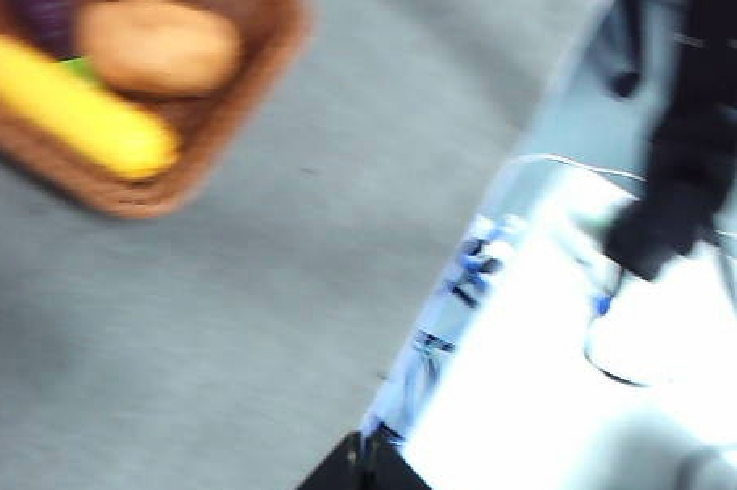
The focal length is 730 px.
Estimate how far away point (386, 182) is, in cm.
54.4
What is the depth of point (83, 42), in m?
0.510
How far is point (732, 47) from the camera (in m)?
0.458
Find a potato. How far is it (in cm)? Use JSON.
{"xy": [145, 45], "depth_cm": 49.5}
